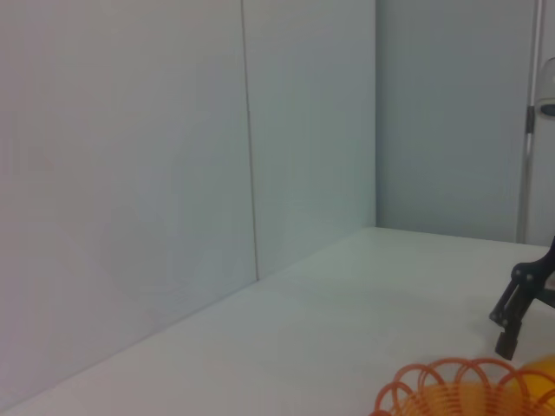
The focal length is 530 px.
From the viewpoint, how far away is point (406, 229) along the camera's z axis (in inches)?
38.04

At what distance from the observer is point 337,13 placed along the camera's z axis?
2.556 ft

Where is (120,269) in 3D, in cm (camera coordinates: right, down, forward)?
(-14.5, 5.7, 51.1)

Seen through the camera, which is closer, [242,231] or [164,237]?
[164,237]

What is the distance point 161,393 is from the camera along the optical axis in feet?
1.461

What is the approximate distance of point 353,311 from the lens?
0.593 metres

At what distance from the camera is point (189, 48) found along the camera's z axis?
0.545 m

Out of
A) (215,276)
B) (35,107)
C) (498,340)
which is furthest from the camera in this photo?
(215,276)

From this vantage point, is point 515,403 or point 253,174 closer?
point 515,403

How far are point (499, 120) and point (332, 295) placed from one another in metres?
0.418

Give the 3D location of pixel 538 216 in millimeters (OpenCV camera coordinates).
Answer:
(419, 9, 836)

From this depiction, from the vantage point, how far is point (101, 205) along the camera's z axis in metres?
0.482

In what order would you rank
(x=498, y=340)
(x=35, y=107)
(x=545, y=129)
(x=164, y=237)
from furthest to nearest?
(x=545, y=129) > (x=164, y=237) > (x=498, y=340) > (x=35, y=107)

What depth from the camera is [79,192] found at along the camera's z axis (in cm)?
46.2

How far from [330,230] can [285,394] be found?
43.9cm

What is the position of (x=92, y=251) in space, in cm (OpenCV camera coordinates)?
(-16.2, 3.7, 48.0)

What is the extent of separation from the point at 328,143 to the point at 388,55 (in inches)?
8.74

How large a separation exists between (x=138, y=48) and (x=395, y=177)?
583mm

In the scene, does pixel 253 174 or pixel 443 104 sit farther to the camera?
pixel 443 104

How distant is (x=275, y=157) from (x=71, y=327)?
0.336 meters

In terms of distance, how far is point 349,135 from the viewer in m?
0.859

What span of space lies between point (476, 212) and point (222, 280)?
0.480 meters

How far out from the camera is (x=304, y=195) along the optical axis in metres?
0.770
